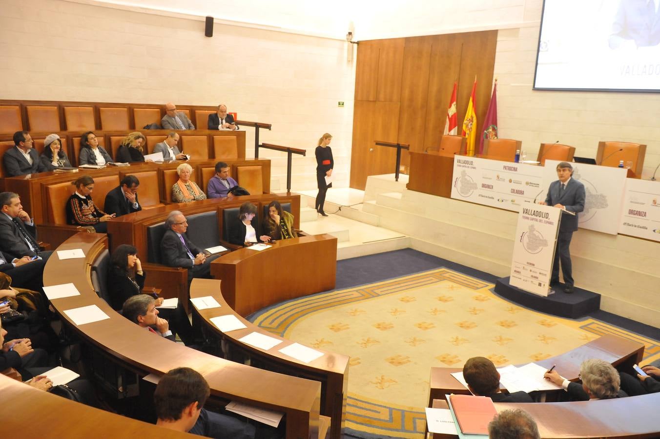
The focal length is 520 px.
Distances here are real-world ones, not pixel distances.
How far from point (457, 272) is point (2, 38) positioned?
22.8 feet

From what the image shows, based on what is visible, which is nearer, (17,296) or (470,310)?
(17,296)

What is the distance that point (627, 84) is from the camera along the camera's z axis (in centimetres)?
701

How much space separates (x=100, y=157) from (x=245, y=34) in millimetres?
4306

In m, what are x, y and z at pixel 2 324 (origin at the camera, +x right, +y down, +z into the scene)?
(-1.89, 0.60, 3.01)

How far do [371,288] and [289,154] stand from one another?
2176mm

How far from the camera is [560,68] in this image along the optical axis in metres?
7.74

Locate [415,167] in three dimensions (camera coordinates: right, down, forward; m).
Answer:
(1.30, -0.80, 7.95)

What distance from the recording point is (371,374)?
412cm

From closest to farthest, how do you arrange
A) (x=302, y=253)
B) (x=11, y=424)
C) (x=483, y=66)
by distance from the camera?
(x=11, y=424), (x=302, y=253), (x=483, y=66)

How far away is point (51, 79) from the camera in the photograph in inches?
303

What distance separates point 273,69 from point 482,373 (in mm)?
8523

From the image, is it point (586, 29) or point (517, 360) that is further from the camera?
point (586, 29)

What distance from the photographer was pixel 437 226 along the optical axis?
7.59 m

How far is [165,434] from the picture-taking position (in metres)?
1.50

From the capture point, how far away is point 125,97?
8.38m

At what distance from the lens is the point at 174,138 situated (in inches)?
269

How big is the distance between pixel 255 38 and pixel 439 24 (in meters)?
3.36

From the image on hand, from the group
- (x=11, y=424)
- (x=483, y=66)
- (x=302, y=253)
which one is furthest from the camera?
(x=483, y=66)

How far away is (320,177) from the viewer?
840 centimetres

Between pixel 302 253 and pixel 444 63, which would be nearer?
pixel 302 253

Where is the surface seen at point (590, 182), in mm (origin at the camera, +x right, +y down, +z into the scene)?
(2916, -417, 5852)

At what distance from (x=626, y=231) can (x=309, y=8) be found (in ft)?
23.5
